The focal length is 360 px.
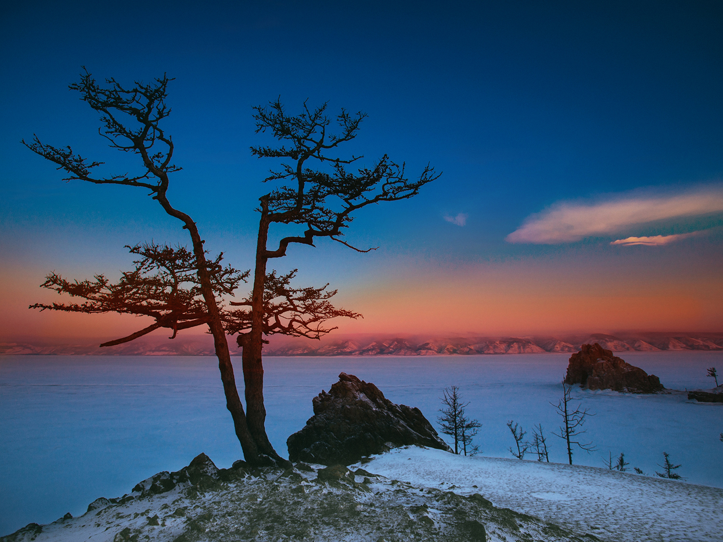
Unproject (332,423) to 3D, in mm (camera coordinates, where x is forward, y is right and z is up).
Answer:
(17433, -1453, -7481)

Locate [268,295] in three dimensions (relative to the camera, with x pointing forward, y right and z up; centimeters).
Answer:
(1114, -295, -75)

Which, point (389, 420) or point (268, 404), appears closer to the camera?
point (389, 420)

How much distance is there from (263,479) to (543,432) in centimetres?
5828

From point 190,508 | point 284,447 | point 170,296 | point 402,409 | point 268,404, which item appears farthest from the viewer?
point 268,404

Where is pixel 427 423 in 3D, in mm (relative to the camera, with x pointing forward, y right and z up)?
(20562, 3747, -8754)

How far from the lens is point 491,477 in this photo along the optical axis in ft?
37.2

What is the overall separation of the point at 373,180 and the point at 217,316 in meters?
5.89

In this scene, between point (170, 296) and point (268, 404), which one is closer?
point (170, 296)

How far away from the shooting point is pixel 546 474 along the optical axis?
11692 mm

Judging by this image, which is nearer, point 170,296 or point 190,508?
point 190,508

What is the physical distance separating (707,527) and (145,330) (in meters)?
12.3

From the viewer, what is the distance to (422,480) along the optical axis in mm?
10954

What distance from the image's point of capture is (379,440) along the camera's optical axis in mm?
17263

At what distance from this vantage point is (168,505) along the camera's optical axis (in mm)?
7083

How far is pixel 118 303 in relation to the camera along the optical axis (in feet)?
25.8

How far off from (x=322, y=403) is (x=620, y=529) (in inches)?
560

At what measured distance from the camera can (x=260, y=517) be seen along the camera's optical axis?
6.27 m

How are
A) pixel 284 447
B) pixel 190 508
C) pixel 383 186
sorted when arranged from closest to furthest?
pixel 190 508, pixel 383 186, pixel 284 447

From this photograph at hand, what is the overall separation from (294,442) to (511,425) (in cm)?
5345

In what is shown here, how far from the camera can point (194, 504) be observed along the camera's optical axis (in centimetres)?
704

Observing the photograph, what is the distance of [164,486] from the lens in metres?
8.02

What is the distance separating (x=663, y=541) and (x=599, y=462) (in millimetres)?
43170
